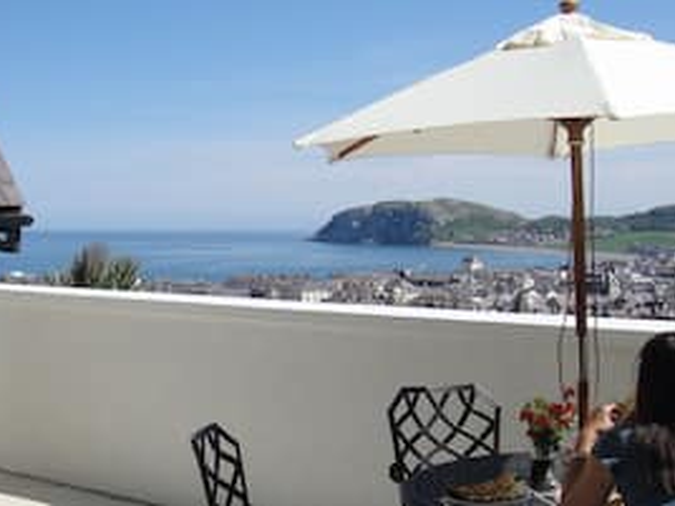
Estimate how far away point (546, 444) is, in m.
4.289
